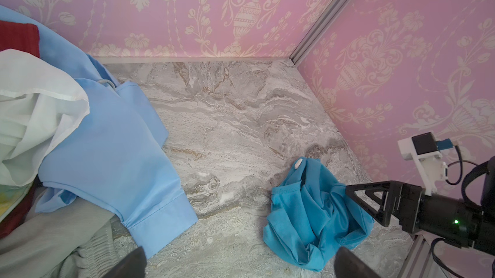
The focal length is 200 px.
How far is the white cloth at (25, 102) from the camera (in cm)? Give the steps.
Actual size ≈ 15.6 cm
Opposite edges: (25, 52), (25, 184)
Apparent size = 184 − 52 = 132 px
Distance from the camera = focal length × actual size ÷ apparent size = 200 × 15.6 ÷ 132 = 23.6 cm
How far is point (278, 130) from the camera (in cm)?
55.6
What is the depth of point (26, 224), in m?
0.216
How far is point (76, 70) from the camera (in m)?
0.318
